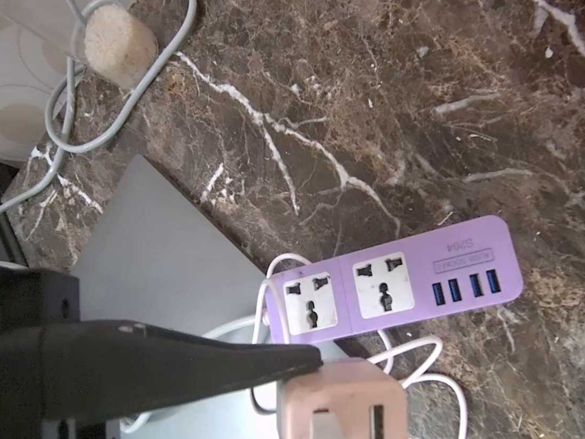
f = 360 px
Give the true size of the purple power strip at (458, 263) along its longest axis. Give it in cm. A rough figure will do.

14 cm.

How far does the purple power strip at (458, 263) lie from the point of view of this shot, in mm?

212 mm.

